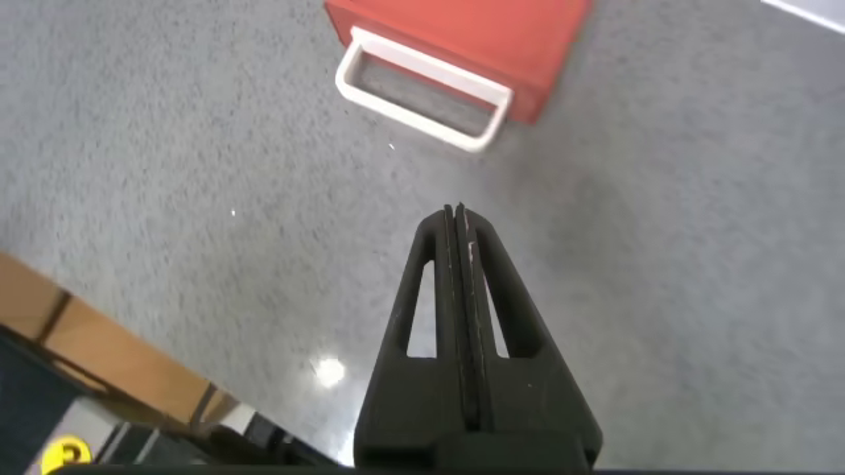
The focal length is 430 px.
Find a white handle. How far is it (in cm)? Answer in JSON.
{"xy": [432, 67], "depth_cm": 36.4}
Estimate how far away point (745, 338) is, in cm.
36.1
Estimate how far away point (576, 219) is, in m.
0.39
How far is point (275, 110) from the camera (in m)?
0.42
